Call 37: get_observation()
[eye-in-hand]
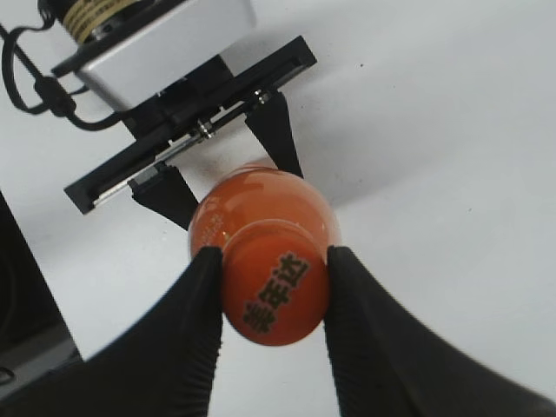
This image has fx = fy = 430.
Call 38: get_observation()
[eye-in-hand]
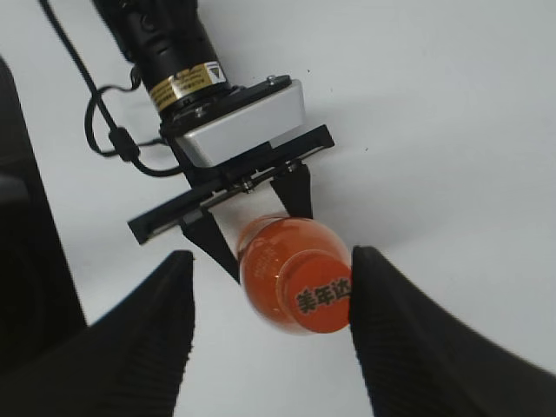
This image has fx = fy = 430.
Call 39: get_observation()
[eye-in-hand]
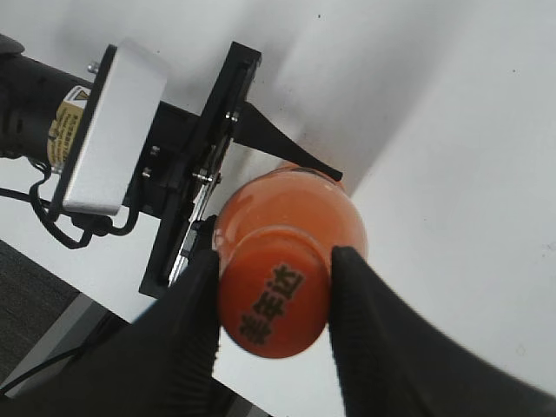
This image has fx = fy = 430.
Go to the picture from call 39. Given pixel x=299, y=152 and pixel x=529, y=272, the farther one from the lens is pixel x=529, y=272.
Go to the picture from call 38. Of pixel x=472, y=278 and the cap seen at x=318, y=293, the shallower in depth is the cap seen at x=318, y=293.
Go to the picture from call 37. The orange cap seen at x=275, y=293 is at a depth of 10.2 cm.
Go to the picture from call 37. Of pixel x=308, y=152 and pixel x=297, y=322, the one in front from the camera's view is pixel x=297, y=322.
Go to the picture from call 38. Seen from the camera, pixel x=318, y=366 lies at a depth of 39.3 cm.
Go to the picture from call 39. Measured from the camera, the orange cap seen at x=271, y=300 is 10.3 cm away.
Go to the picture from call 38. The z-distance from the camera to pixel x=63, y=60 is 38.9 cm.
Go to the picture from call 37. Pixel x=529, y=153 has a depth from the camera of 35.4 cm.
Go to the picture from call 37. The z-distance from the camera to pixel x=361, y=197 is 34.8 cm.
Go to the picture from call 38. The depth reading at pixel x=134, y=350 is 7.3 cm.
